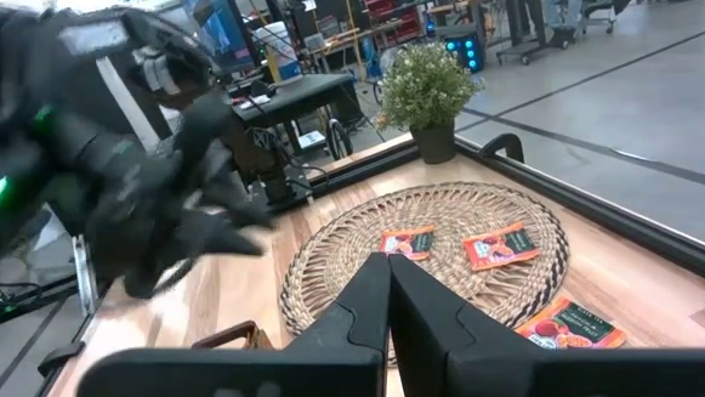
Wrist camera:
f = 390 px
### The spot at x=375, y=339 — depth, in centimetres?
Depth: 6.1 cm.

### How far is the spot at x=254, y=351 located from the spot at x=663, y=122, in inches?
Looks like 135.0 in.

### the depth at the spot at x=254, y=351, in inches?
1.4 in from the camera.

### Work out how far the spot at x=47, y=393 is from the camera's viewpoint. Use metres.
About 0.505 m.

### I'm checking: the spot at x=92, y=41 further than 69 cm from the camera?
no

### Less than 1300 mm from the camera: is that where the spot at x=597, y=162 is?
no

